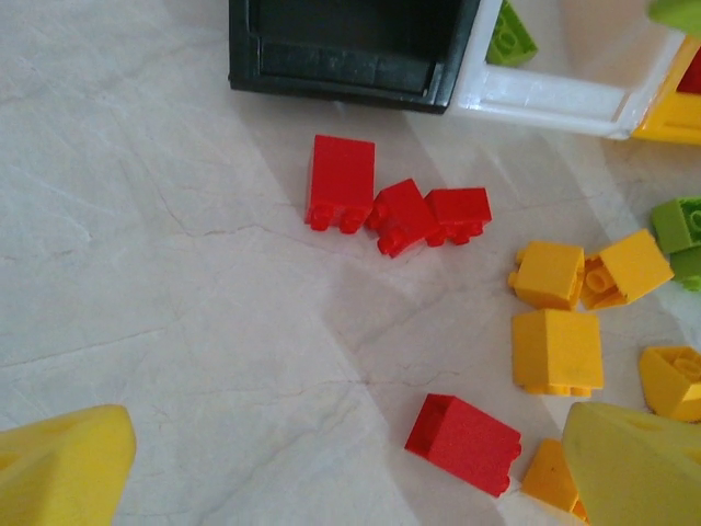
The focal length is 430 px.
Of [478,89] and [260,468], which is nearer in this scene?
[260,468]

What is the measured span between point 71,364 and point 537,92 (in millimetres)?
283

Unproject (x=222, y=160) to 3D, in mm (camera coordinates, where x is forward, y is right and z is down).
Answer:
(240, -68, -58)

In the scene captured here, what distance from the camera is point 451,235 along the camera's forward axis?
0.751 ft

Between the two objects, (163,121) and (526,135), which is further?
(526,135)

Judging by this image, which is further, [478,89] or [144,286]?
[478,89]

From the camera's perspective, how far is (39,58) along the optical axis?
0.768ft

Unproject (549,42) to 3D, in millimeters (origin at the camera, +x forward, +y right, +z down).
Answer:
(308, 149, -161)

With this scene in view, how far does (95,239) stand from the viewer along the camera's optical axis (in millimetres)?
216

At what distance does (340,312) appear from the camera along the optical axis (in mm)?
231

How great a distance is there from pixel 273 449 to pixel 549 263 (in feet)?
0.579

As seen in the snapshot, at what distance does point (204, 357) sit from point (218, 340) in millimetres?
11

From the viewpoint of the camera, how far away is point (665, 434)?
0.073m

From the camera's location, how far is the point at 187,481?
0.197 meters

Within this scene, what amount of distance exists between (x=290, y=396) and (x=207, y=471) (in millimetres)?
51

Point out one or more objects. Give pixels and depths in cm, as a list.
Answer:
- black bin [351,50]: 22.2 cm

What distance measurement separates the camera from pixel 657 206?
0.280 metres

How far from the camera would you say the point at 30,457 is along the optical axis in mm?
68
